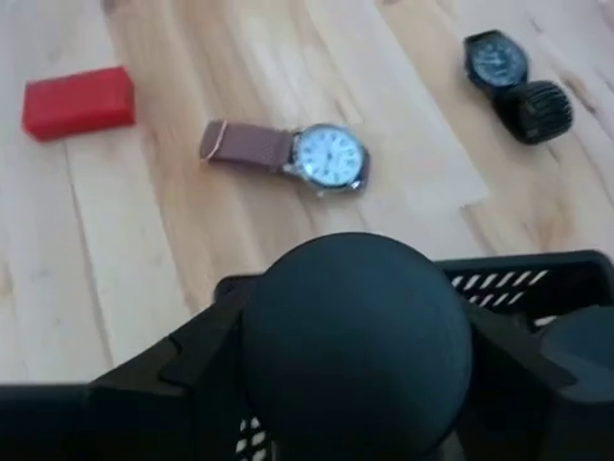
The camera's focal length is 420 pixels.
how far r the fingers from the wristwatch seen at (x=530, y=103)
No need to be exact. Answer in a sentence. The gap is 18 cm.
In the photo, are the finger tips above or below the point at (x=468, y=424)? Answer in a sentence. In the photo, the finger tips are above the point at (x=468, y=424).
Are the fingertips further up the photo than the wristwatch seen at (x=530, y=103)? No.
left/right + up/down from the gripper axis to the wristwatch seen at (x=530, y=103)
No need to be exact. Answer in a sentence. Shift 11 cm right and 4 cm up.
